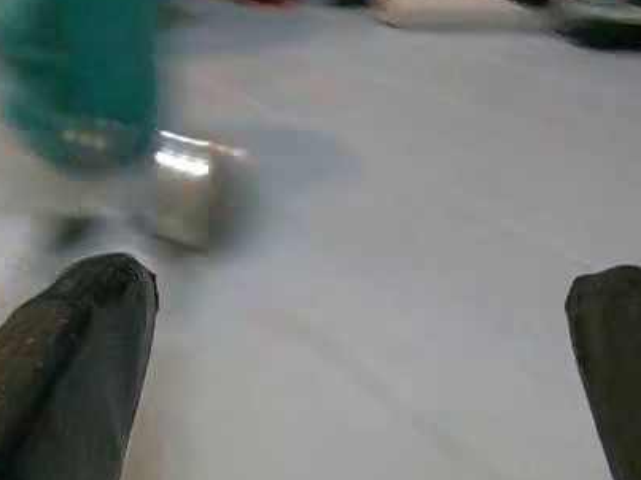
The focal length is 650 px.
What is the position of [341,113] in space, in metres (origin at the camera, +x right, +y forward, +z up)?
(0.011, 0.378, 0.073)

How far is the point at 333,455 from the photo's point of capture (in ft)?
0.507

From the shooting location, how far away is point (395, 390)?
174 millimetres

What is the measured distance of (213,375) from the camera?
17.7 centimetres

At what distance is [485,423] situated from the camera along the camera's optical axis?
16.4cm

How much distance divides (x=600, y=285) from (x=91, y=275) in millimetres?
72

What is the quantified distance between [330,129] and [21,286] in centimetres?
18.9

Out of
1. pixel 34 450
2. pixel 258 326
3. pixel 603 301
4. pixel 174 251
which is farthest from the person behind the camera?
pixel 174 251

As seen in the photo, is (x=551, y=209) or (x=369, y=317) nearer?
(x=369, y=317)

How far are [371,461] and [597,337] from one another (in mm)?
78

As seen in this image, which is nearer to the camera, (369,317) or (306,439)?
(306,439)

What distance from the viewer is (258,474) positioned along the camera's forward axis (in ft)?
0.487

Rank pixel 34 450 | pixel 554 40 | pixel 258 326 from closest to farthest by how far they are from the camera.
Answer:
pixel 34 450
pixel 258 326
pixel 554 40

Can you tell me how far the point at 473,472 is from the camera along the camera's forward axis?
15.1cm

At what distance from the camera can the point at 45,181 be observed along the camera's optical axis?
0.937 ft

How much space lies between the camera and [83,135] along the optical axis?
0.270 metres

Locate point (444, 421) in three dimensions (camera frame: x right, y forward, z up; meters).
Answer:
(0.032, 0.164, -0.047)

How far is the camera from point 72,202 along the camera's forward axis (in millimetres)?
266

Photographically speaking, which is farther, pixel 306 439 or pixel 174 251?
pixel 174 251

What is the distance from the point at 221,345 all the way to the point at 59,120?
0.426ft

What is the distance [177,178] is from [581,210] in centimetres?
16.4

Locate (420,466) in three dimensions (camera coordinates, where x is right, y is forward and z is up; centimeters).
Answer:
(2.4, 15.2, -5.4)
